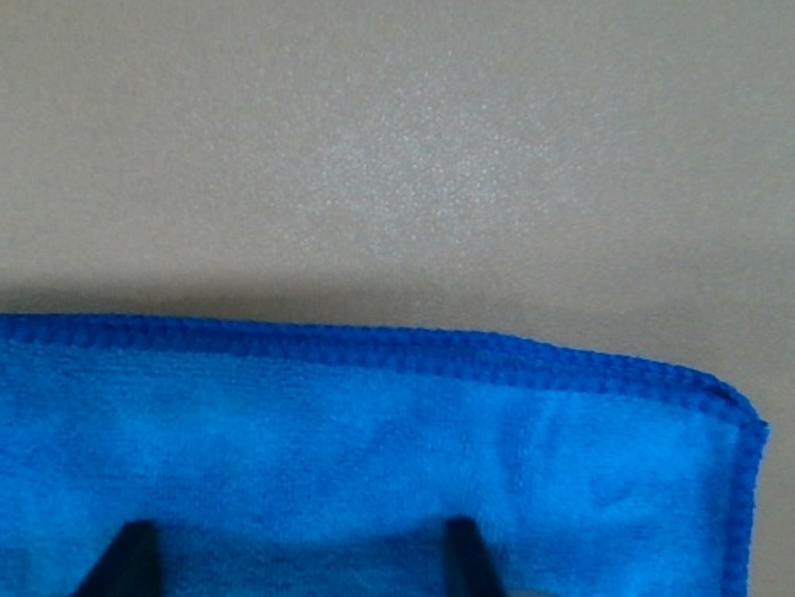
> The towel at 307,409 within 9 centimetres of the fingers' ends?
yes
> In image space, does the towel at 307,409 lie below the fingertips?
no
